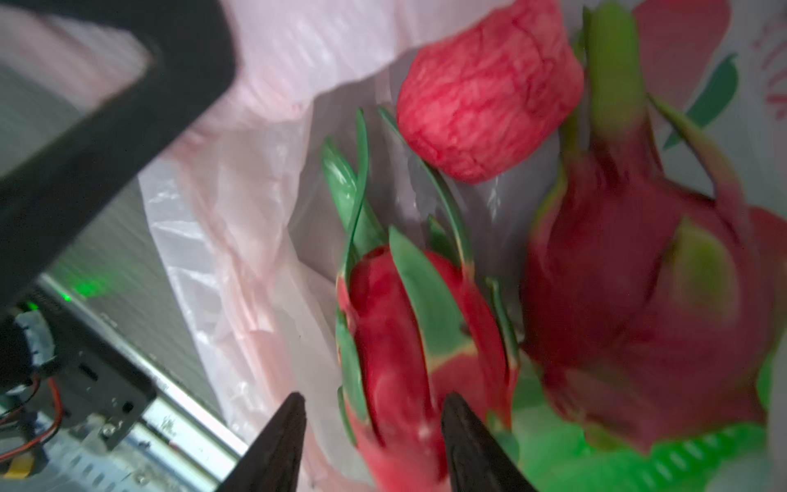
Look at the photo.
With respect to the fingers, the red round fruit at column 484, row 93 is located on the right.
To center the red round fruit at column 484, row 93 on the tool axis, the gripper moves 0.03 m to the right and 0.09 m up.
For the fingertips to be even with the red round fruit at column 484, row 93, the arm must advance 0.04 m.
